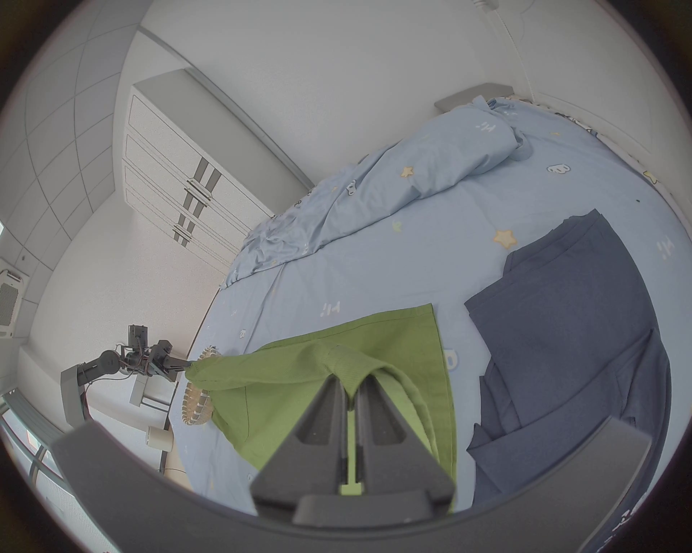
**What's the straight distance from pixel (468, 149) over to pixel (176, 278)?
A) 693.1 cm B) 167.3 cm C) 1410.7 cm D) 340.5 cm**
D

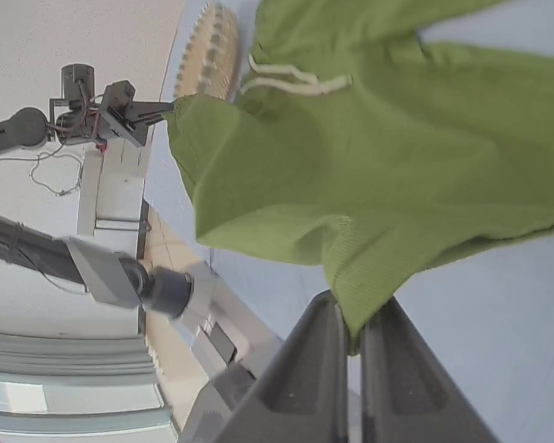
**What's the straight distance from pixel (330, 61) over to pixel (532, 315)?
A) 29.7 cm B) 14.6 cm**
A

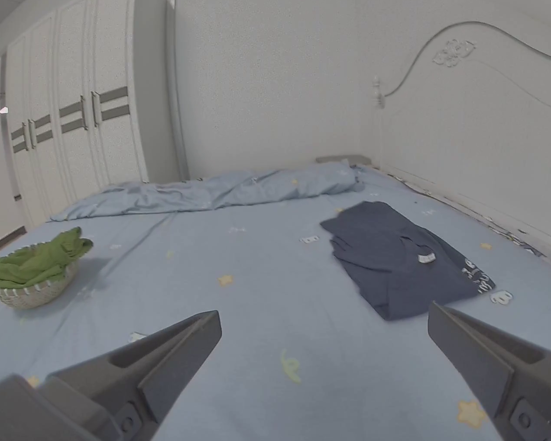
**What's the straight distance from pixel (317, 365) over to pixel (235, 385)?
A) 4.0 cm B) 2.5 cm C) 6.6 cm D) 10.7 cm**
D

